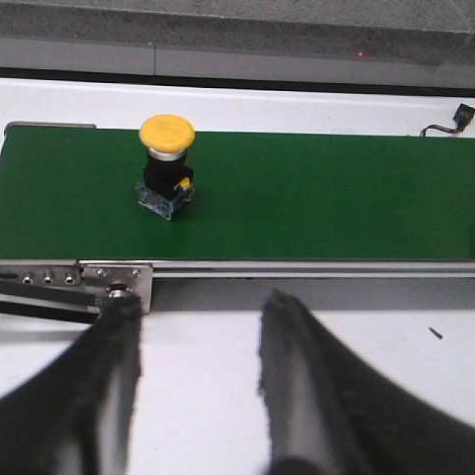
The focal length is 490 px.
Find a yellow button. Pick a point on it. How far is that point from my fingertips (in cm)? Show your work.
Where the fingertips would meet: pixel (202, 356), depth ≈ 11.6 cm
Yellow button: pixel (166, 133), depth ≈ 34.7 cm
Forward = object depth − fingertip depth = 34.7 − 11.6 = 23.1 cm
Right of the fingertips ≈ -2.6 cm
Down from the fingertips ≈ -9.3 cm
Distance = √(forward² + right² + down²) = √(23.1² + (-2.6)² + (-9.3)²) = 25.0 cm
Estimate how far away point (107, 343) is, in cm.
9.9
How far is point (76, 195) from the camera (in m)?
0.387
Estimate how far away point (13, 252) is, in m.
0.344
